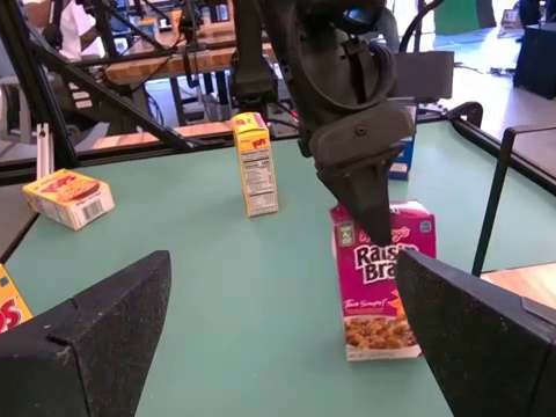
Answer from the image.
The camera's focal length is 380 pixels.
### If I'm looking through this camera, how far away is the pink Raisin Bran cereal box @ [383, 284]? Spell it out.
Twenty-eight centimetres

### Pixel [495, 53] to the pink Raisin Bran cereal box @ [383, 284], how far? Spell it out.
Four hundred thirty-nine centimetres

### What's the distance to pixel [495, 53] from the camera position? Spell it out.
Three hundred eighty-one centimetres

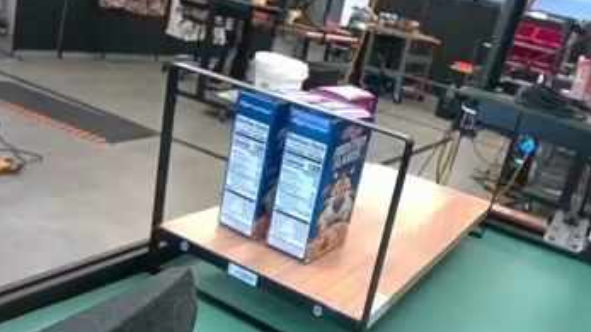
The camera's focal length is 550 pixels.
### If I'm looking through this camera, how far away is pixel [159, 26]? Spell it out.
Four hundred eighty-two centimetres

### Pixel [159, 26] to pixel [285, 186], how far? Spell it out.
Four hundred sixty-seven centimetres

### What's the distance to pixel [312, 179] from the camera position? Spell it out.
Forty-two centimetres

